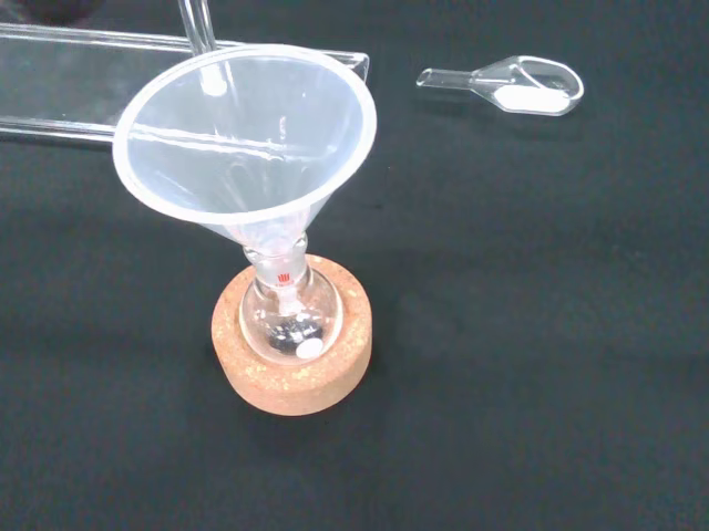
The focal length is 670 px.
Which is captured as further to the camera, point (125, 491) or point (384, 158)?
point (384, 158)

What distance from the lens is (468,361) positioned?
1.162 ft

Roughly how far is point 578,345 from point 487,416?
0.064 meters

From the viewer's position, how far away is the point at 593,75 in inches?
18.50

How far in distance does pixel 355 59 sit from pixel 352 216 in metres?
0.141

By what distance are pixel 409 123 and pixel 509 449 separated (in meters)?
0.224

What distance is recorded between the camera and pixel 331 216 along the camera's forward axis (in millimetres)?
410

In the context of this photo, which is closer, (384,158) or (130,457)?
(130,457)

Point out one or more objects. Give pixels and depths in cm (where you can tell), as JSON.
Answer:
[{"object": "cork ring", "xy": [295, 381]}, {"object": "small flask", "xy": [290, 321], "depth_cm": 31.5}, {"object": "funnel", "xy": [244, 145], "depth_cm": 27.2}]

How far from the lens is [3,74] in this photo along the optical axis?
486 millimetres

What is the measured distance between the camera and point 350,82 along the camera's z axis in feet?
0.813

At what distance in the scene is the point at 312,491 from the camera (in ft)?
1.047

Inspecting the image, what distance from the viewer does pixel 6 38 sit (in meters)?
0.509

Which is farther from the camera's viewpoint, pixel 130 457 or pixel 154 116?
pixel 130 457

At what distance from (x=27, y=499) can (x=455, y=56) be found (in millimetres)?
380

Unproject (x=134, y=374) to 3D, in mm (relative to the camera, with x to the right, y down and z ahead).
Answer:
(-116, 56, 355)

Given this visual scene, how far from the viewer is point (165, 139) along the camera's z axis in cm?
25.2

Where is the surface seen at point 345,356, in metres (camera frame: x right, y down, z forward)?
(-0.006, 0.043, 0.324)
